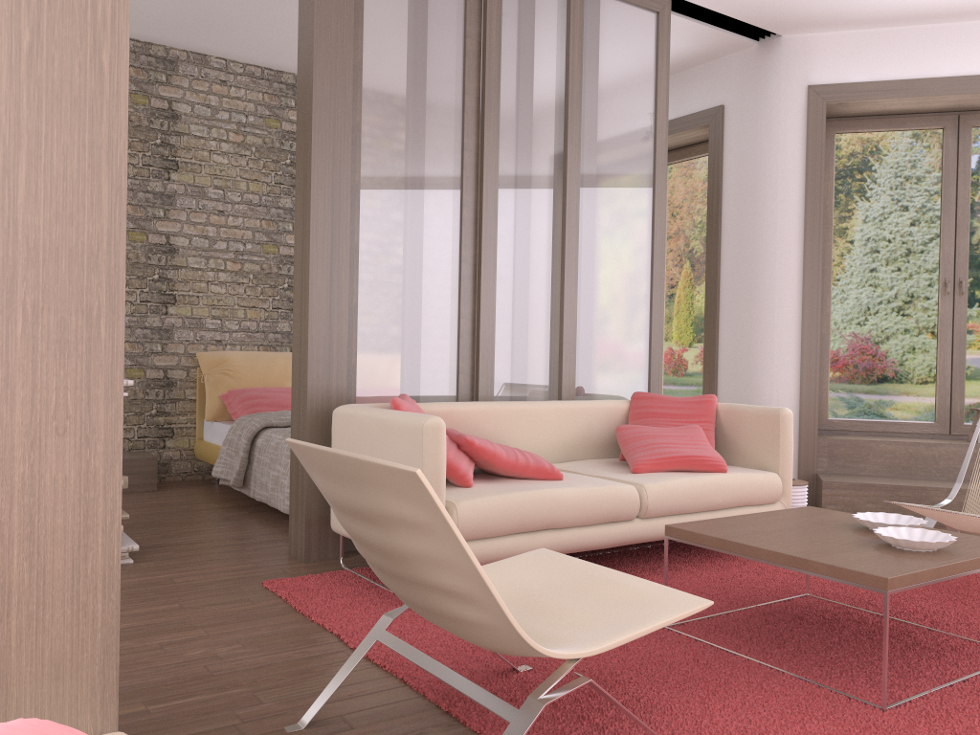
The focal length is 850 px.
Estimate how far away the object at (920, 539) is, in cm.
277.7
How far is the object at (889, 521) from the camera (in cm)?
305.5
